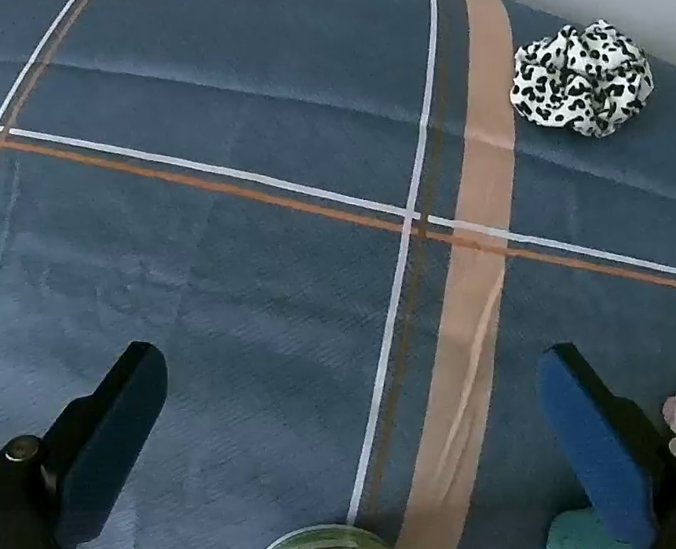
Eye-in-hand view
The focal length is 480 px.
**Question:** What is the distance between the camera and pixel 443,56, in inches?
**Answer:** 8.8

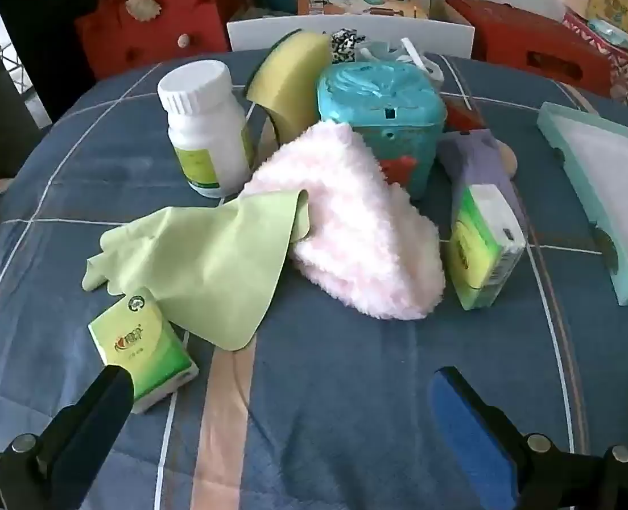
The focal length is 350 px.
**Question:** What is the distance between the camera and pixel 200,336, in inches?
**Answer:** 7.8

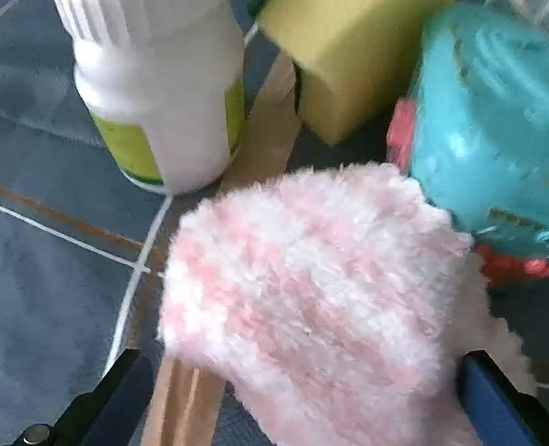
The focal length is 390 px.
**Question:** What is the distance between the camera and pixel 523,267, in inches?
**Answer:** 4.1

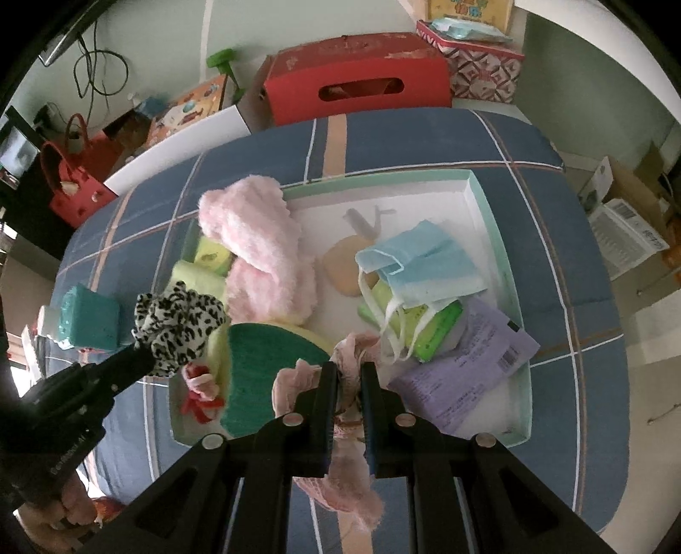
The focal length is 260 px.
**Question:** What is the distance between the camera and pixel 503,246, in inches?
**Answer:** 6.9

